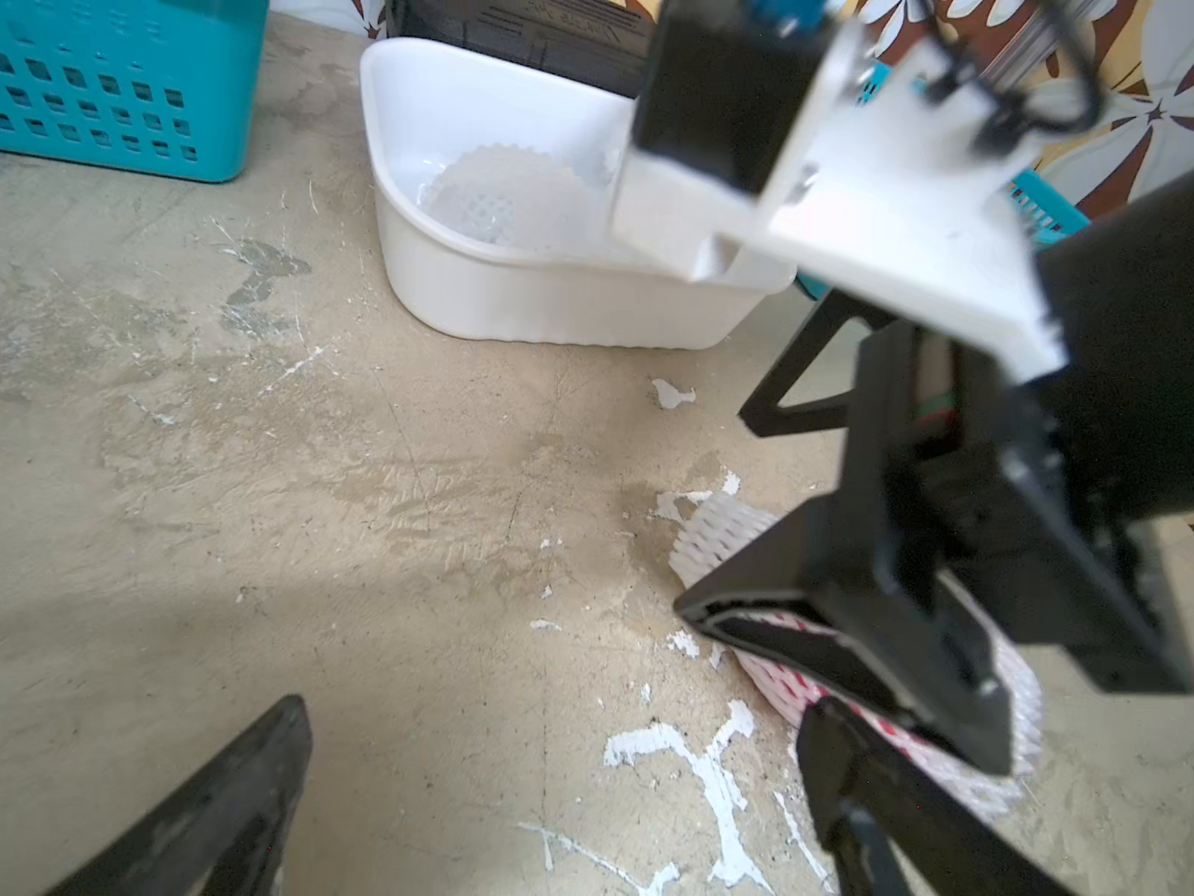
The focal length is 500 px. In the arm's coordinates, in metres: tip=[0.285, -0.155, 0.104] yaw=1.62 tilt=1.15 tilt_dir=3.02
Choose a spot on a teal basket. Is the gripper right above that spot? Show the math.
Teal basket: pixel (122, 85)
Where the gripper would land: (457, 779)
Error right in the picture ≈ -0.173 m
Error up in the picture ≈ 0.214 m
Picture right, in the arm's axes = (cos(yaw), sin(yaw)) = (cos(1.62), sin(1.62)) = (-0.049, 0.999)
Picture up, in the arm's axes = (-sin(yaw), cos(yaw)) = (-0.999, -0.049)
Move = error right × picture right + error up × picture up = -0.173 × (-0.049, 0.999) + 0.214 × (-0.999, -0.049) = (-0.205, -0.183) m
Goal = tip + move = (0.285, -0.155) + (-0.205, -0.183) = (0.080, -0.338) m
Distance to move = √((-0.205)² + (-0.183)²) = 0.275 m
Lined up (within 0.02 m)? 0.275 ≥ 0.02, so no
